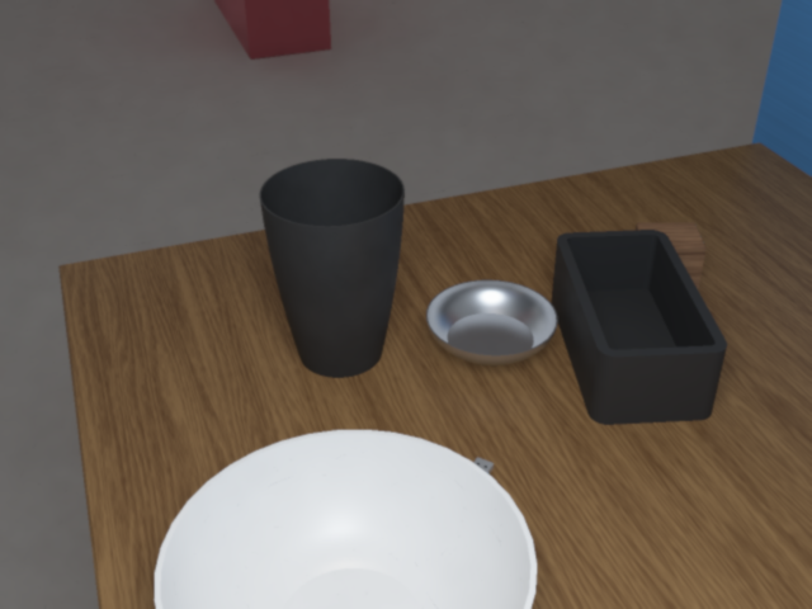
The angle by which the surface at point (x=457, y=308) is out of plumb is 46°.
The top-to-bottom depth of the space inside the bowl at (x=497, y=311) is 2.1 centimeters.
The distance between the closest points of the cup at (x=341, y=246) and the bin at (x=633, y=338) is 12.8 centimeters.
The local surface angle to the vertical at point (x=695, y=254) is 1°.
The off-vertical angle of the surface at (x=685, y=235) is 90°.
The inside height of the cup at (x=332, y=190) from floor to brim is 13.2 centimeters.
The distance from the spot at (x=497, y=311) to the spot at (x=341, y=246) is 18.6 centimeters.
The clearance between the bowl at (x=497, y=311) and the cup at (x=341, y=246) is 2.8 centimeters.
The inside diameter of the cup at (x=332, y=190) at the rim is 9.6 centimeters.
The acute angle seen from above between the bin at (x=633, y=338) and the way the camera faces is 4°.
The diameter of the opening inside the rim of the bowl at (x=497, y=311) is 9.6 centimeters.
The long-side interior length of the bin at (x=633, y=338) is 14.6 centimeters.
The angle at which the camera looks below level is 35°.
